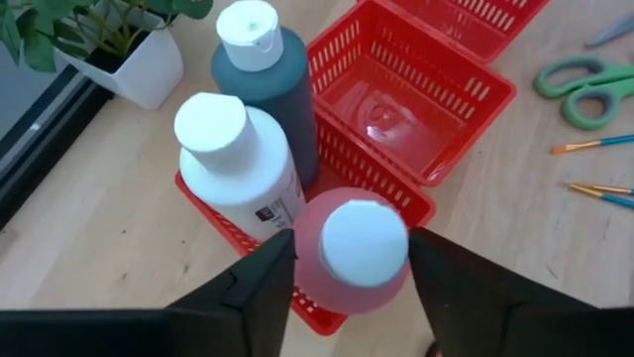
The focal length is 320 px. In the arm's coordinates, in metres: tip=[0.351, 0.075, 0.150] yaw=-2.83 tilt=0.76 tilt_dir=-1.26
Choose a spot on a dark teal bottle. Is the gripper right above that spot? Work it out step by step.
Dark teal bottle: at (267, 73)
Where the gripper would land: (349, 237)
Error right in the picture ≈ -0.034 m
Error up in the picture ≈ 0.083 m
Picture right, in the arm's axes = (cos(yaw), sin(yaw)) = (cos(-2.83), sin(-2.83)) = (-0.952, -0.307)
Picture up, in the arm's axes = (-sin(yaw), cos(yaw)) = (0.307, -0.952)
Move = error right × picture right + error up × picture up = -0.034 × (-0.952, -0.307) + 0.083 × (0.307, -0.952) = (0.058, -0.069) m
Goal = tip + move = (0.351, 0.075) + (0.058, -0.069) = (0.409, 0.006) m
Length of the move = √(0.058² + (-0.069)²) = 0.090 m
Lined up (within 0.02 m)? 0.090 ≥ 0.02, so no
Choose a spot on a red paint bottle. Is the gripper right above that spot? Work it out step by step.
Red paint bottle: at (353, 259)
Where the gripper would land: (349, 237)
Error right in the picture ≈ 0.000 m
Error up in the picture ≈ -0.009 m
Picture right, in the arm's axes = (cos(yaw), sin(yaw)) = (cos(-2.83), sin(-2.83)) = (-0.952, -0.307)
Picture up, in the arm's axes = (-sin(yaw), cos(yaw)) = (0.307, -0.952)
Move = error right × picture right + error up × picture up = 0.000 × (-0.952, -0.307) + (-0.009) × (0.307, -0.952) = (-0.003, 0.009) m
Goal = tip + move = (0.351, 0.075) + (-0.003, 0.009) = (0.348, 0.084) m
Length of the move = √((-0.003)² + 0.009²) = 0.009 m
Lined up (within 0.02 m)? 0.009 < 0.02, so yes
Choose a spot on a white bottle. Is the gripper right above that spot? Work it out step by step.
White bottle: at (240, 163)
Where the gripper would land: (349, 237)
Error right in the picture ≈ -0.042 m
Error up in the picture ≈ 0.033 m
Picture right, in the arm's axes = (cos(yaw), sin(yaw)) = (cos(-2.83), sin(-2.83)) = (-0.952, -0.307)
Picture up, in the arm's axes = (-sin(yaw), cos(yaw)) = (0.307, -0.952)
Move = error right × picture right + error up × picture up = -0.042 × (-0.952, -0.307) + 0.033 × (0.307, -0.952) = (0.050, -0.019) m
Goal = tip + move = (0.351, 0.075) + (0.050, -0.019) = (0.401, 0.056) m
Length of the move = √(0.050² + (-0.019)²) = 0.053 m
Lined up (within 0.02 m)? 0.053 ≥ 0.02, so no
